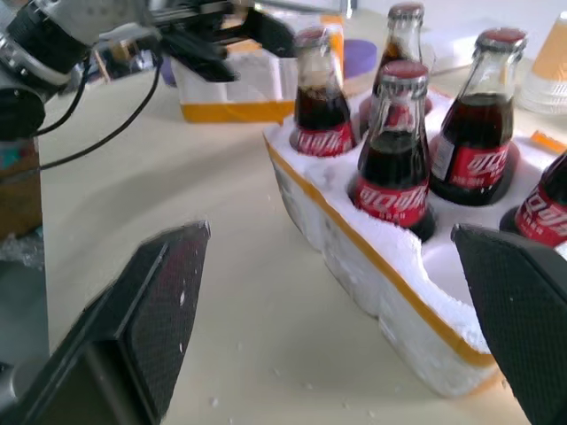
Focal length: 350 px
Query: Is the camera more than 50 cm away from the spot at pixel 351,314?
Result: No.
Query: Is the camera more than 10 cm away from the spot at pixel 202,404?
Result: Yes.
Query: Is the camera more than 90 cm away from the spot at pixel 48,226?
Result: No.
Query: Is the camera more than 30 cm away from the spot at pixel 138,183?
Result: Yes.
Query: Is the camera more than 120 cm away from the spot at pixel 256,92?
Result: No.
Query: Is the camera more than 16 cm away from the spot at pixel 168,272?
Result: No.
